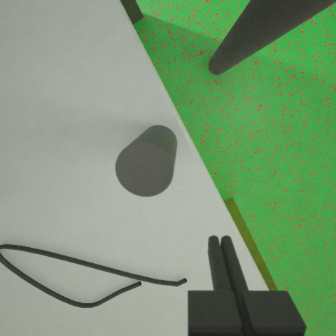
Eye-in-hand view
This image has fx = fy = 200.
Report the depth value at the cylinder at <148, 162>. Report lengths in inches.
Roughly 4.1 inches from the viewpoint.
Report the depth value at the point at <104, 125>. Report lengths in inches.
Roughly 6.5 inches from the viewpoint.
Report the depth value at the point at <112, 127>. Report lengths in inches.
Roughly 6.5 inches from the viewpoint.
